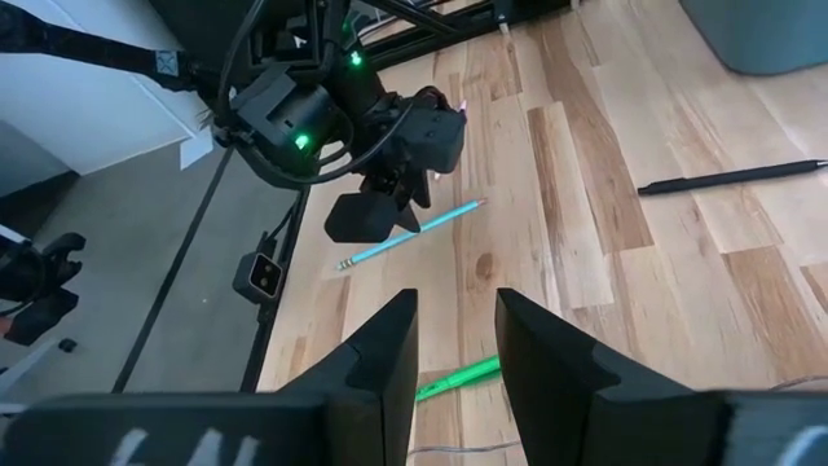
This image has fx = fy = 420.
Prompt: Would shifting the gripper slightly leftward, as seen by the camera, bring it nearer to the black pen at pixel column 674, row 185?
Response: no

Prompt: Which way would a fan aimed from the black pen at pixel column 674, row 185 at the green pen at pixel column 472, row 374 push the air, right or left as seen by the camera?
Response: left

